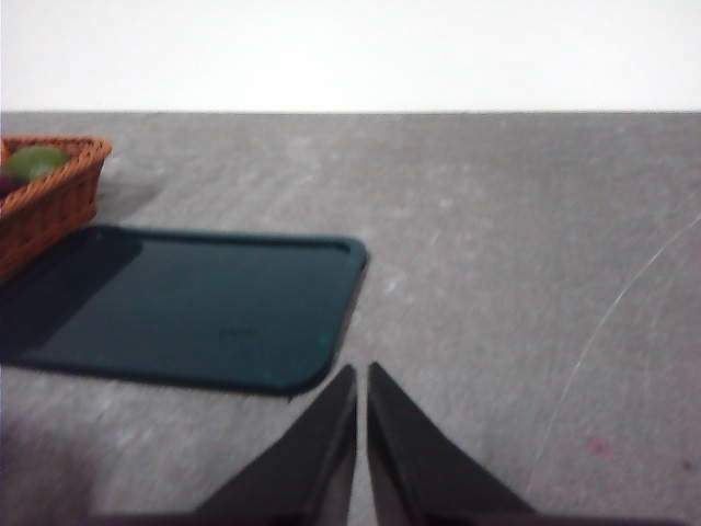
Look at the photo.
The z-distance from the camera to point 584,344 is 294 mm.
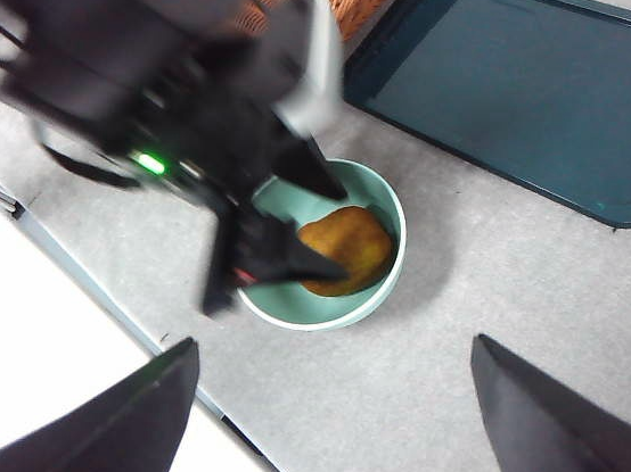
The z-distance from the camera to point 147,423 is 96 mm.
